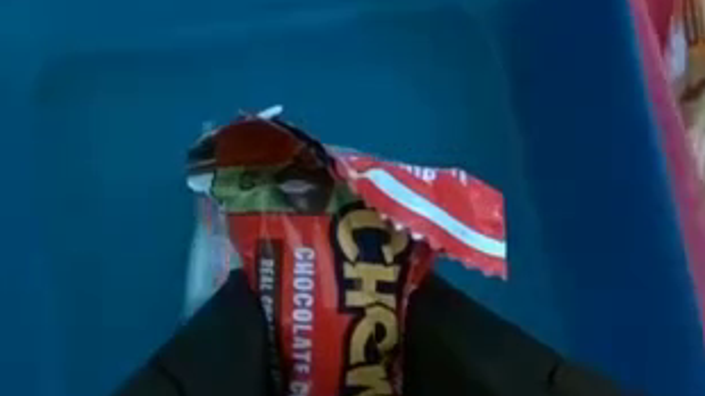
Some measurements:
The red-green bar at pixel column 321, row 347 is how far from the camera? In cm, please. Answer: 8.8 cm
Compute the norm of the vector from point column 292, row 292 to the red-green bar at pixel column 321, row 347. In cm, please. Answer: 0.7 cm
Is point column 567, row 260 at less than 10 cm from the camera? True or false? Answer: false
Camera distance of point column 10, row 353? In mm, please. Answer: 190 mm
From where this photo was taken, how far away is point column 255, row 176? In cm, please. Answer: 9.3 cm
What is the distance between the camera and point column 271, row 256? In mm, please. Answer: 88 mm
